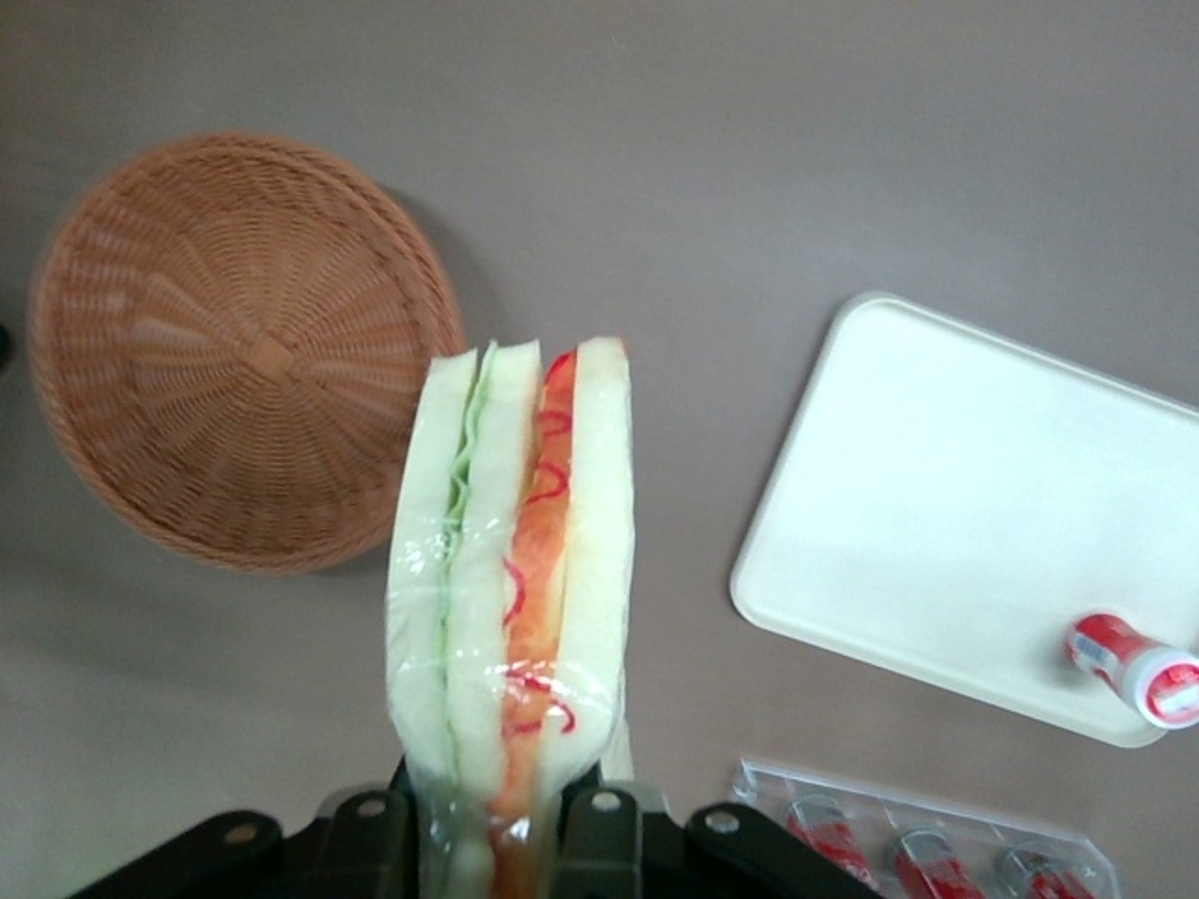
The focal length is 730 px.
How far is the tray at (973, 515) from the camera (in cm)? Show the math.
Physical span ≈ 26.7 cm
Opposite edges: (951, 689), (1061, 361)
Span in pixels = √((1061 − 951)² + (689 − 361)²) = 346 px
Depth = focal length × physical span / span in pixels = 730 × 26.7 / 346 = 56.3 cm
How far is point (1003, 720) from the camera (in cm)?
58.3
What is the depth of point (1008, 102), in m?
0.500
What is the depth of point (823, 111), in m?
0.502
